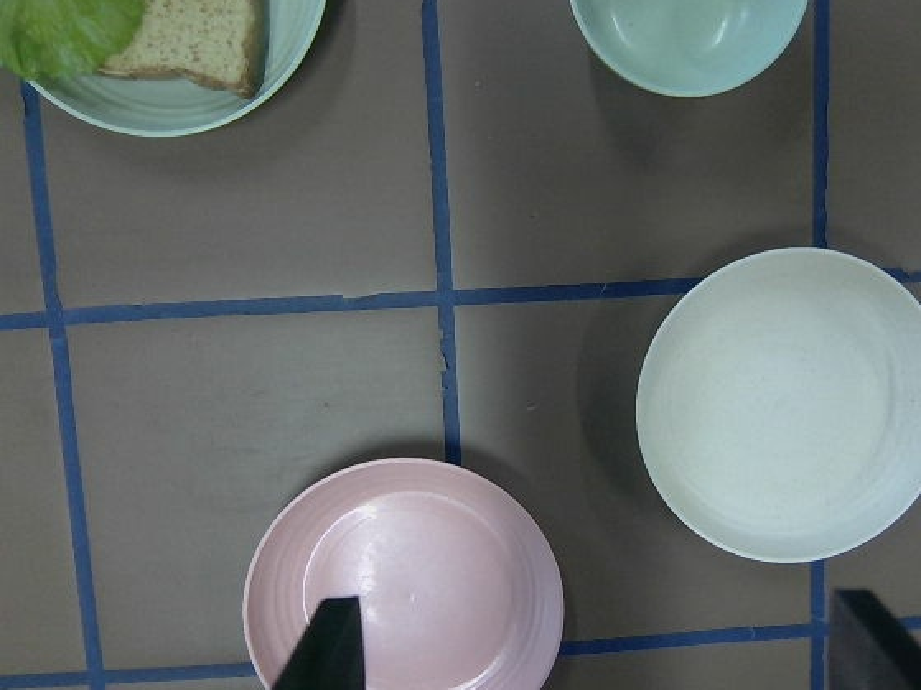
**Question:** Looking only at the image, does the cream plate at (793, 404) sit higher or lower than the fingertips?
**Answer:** higher

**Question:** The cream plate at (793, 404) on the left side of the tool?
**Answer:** no

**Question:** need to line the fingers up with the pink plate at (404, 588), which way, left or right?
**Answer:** left

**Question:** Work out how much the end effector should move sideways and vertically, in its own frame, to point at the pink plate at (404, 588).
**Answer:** left: 9.8 cm, then down: 14.8 cm

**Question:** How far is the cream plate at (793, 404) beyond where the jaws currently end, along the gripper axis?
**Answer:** roughly 34.4 cm

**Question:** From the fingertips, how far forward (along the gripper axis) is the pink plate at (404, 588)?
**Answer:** roughly 33.7 cm

